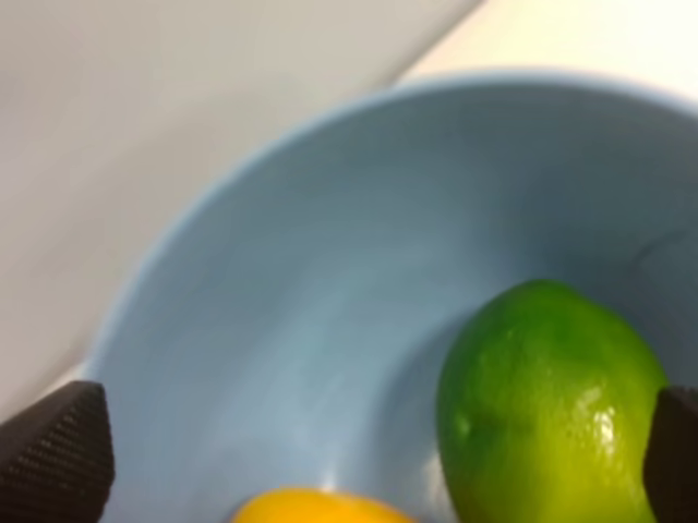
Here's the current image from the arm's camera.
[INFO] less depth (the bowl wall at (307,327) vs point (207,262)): point (207,262)
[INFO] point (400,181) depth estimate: 22.3 cm
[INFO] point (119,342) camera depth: 18.2 cm
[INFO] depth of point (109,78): 22.6 cm
